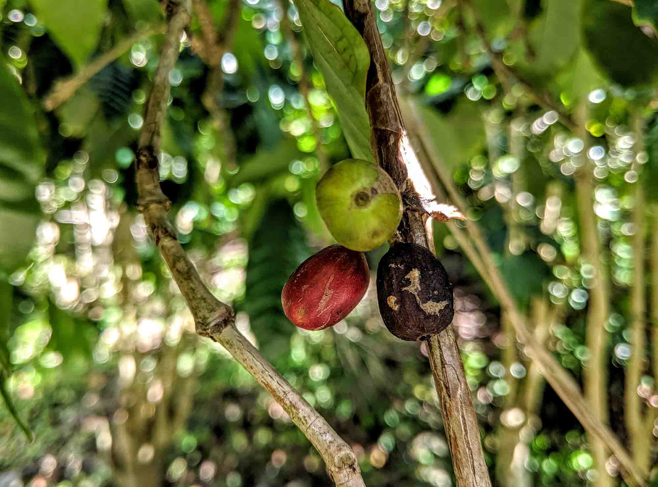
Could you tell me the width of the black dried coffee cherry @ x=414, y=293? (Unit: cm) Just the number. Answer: 1.1
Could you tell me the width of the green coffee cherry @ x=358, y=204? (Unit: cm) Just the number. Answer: 1.4
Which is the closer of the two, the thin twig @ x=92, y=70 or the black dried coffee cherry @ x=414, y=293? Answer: black dried coffee cherry
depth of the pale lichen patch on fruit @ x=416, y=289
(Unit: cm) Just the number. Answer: 10.4
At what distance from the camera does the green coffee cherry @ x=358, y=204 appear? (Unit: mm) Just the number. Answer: 104
